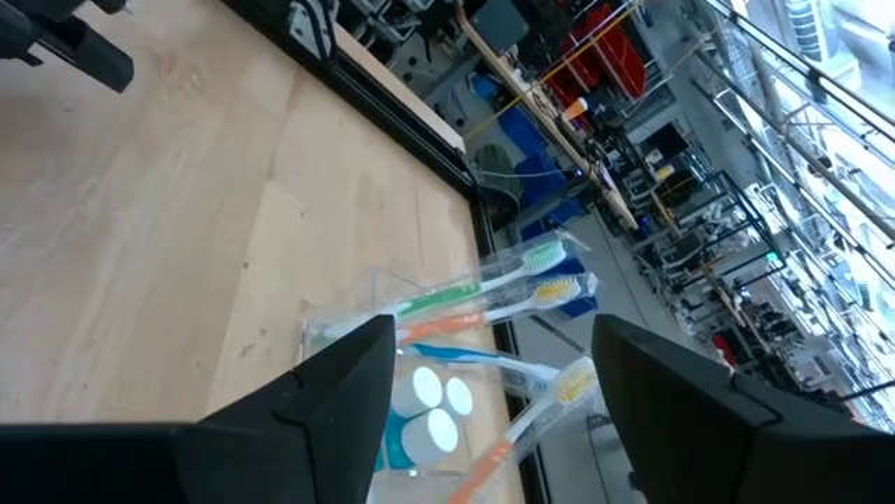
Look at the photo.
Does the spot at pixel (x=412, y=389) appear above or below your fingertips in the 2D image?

Below.

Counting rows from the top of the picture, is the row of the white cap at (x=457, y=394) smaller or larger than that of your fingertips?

Larger.

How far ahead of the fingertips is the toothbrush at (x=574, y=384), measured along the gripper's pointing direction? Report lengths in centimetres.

10.8 centimetres.

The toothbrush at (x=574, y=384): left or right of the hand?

Right.

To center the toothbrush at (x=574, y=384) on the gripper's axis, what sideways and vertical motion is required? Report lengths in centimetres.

5.7 centimetres right; 9.6 centimetres down.

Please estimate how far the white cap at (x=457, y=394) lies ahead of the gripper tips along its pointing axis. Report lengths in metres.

0.119 metres.

